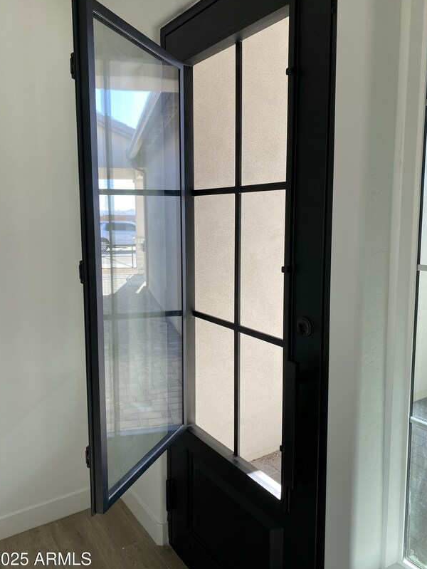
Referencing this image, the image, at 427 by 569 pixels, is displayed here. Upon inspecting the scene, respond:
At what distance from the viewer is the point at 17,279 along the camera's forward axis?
2.12m

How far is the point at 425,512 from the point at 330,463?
0.26 metres

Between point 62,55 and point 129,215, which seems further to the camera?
point 62,55

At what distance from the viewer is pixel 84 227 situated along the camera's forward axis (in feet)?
4.29

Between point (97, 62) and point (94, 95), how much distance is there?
15cm

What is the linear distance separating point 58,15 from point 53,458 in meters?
2.07

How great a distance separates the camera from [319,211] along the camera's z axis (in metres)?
1.20

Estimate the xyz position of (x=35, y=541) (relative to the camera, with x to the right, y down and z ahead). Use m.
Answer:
(-0.82, 1.19, 2.17)

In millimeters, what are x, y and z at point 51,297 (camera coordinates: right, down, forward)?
(-764, 60, 2215)

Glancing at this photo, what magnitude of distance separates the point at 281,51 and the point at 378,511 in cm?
164

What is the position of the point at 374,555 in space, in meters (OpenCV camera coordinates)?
(0.43, 0.73, 1.25)

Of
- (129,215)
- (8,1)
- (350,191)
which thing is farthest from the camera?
(8,1)

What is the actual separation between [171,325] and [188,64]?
974 millimetres

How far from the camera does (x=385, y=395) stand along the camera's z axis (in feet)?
3.93

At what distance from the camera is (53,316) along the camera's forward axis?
87.8 inches

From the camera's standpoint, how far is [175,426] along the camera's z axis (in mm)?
1855

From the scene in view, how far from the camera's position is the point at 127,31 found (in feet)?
4.64

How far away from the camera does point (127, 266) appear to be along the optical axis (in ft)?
5.34

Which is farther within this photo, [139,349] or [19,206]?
[19,206]

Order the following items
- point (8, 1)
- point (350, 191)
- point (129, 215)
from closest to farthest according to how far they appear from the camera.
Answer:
1. point (350, 191)
2. point (129, 215)
3. point (8, 1)

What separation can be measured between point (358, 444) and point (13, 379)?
1.61 metres

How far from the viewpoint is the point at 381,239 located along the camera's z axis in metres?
1.14

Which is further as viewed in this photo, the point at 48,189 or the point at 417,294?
the point at 48,189
